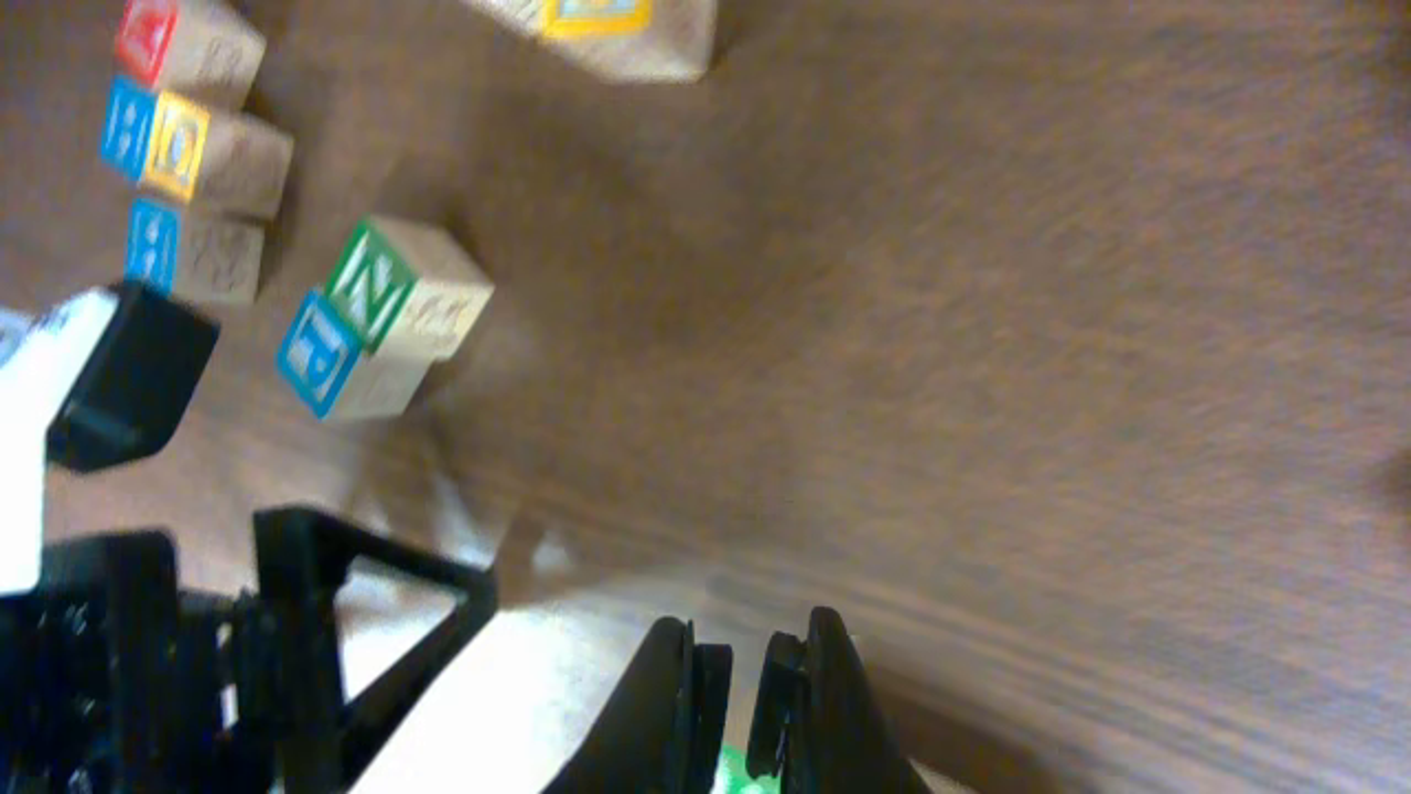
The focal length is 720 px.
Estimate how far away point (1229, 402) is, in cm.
14.1
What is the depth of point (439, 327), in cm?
21.9
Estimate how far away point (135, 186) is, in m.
0.314
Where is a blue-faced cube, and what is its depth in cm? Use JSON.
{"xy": [356, 384], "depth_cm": 21.8}
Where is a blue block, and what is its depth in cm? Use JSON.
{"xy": [320, 351], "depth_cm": 21.7}
